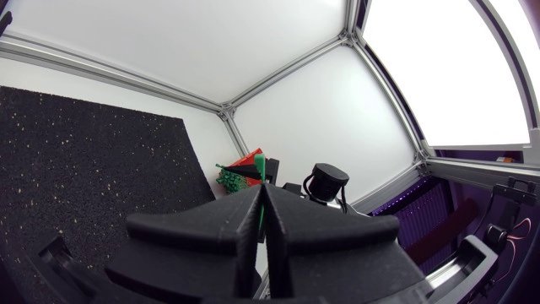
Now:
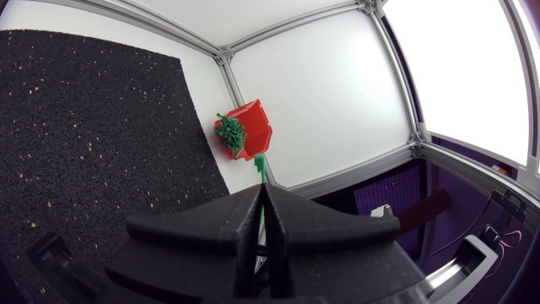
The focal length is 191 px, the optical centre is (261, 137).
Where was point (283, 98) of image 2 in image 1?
[284, 144]
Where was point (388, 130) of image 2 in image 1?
[392, 155]
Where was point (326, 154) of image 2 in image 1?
hidden
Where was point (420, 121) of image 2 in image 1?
[421, 138]
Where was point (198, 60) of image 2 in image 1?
[202, 118]
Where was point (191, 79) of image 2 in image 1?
[195, 136]
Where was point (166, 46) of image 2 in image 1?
[171, 109]
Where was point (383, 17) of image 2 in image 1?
[366, 45]
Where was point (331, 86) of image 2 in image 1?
[327, 125]
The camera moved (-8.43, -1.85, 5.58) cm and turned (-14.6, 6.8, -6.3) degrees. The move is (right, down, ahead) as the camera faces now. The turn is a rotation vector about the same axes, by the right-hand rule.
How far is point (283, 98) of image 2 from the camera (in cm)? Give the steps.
Match in image 1: (284, 144)
Lens distortion: small
Without the rotation = (284, 144) rotated by (14.6, -6.8, 6.3) degrees = (263, 96)
Parallax in x = 263 - 283 = -20 px
Pixels from centre = 263 - 261 = 2 px
Depth = (focal length * move right - pixels from centre * move ahead) / parallax = (191 * (-8.43) - 2 * 5.58) / (-20) = (-1610.13 - 11.16) / (-20) = -1621.29 / (-20) = 81.1 cm
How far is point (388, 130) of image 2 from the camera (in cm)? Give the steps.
Match in image 1: (392, 155)
Lens distortion: too large to triangulate
Estimated depth ≈ 74.6 cm
